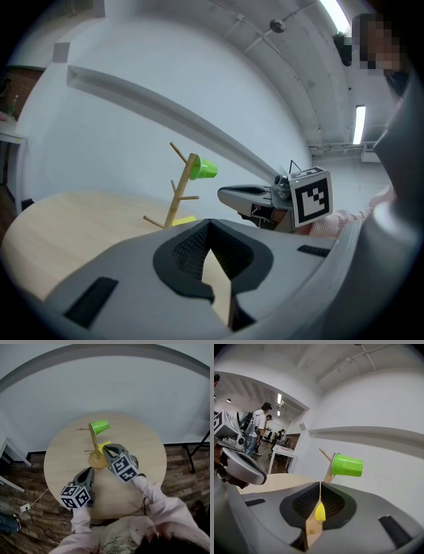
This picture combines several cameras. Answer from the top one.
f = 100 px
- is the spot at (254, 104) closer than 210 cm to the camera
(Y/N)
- Y
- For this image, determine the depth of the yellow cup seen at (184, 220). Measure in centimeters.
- ~28.5 cm
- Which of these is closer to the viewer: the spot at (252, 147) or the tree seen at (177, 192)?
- the tree seen at (177, 192)
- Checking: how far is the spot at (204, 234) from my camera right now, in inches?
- ~3.4 in
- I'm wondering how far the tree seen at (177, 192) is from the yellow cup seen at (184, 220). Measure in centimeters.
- ~10.5 cm
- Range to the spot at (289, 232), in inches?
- ~4.1 in
